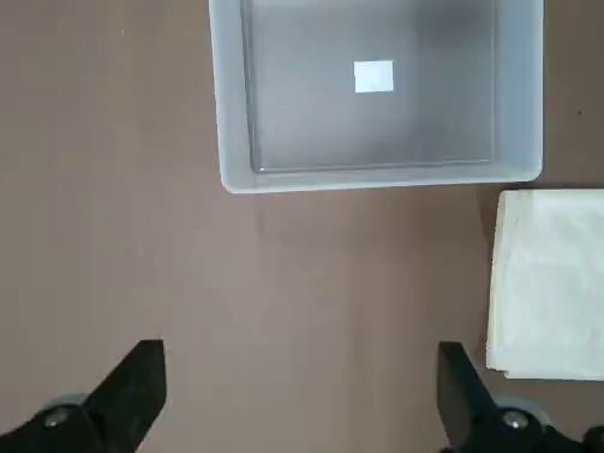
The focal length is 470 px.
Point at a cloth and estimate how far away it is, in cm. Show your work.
Location: (599, 296)
Endpoints: (599, 190), (599, 379)
Apparent size = 379 − 190 = 189 px
True size ≈ 24.0 cm
Depth = focal length × true size / apparent size = 470 × 24.0 / 189 = 59.7 cm
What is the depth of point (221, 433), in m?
0.615
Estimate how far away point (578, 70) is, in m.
0.553
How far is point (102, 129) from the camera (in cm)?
57.3
